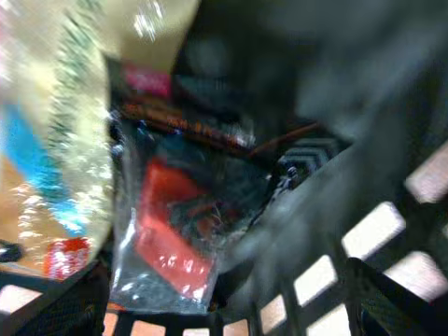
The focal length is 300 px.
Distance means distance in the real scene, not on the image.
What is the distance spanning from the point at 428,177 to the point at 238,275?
10.8cm

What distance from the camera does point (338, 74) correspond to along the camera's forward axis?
0.112 m

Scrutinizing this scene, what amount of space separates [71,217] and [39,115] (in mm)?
48

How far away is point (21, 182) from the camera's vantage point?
0.111m

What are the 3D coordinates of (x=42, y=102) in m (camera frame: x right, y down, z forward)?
(-0.059, -0.021, 0.098)

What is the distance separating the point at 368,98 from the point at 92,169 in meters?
0.111

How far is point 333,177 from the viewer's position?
13.5cm

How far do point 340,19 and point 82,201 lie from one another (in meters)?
0.120

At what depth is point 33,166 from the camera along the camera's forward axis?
10.9 centimetres

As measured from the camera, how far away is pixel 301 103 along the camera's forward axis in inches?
4.64

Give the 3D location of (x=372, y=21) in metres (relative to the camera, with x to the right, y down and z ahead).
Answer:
(0.050, -0.049, 0.101)

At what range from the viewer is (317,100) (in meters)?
0.118

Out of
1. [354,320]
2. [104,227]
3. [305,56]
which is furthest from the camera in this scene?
[104,227]

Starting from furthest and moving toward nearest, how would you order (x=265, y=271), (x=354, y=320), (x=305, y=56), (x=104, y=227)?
(x=265, y=271), (x=104, y=227), (x=305, y=56), (x=354, y=320)

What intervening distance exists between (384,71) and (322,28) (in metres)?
0.029

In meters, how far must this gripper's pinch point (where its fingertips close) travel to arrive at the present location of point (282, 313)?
0.079

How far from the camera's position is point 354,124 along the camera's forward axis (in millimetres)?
122

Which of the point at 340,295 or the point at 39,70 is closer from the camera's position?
the point at 39,70

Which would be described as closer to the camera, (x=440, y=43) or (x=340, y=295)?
(x=440, y=43)

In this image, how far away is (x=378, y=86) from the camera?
11.3cm

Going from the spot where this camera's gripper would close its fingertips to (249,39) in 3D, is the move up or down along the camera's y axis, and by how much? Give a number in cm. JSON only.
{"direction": "up", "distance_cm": 7.7}

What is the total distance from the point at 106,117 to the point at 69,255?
7.1 centimetres

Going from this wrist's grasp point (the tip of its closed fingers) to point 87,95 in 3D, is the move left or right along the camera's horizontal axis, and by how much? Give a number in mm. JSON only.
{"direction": "left", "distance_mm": 45}

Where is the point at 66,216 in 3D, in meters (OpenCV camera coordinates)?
(-0.066, 0.020, 0.127)

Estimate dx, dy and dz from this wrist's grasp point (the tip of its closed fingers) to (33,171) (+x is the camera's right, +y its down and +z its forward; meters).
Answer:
(-0.070, -0.033, 0.016)

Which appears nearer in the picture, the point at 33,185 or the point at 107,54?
the point at 107,54

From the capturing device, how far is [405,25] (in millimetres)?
101
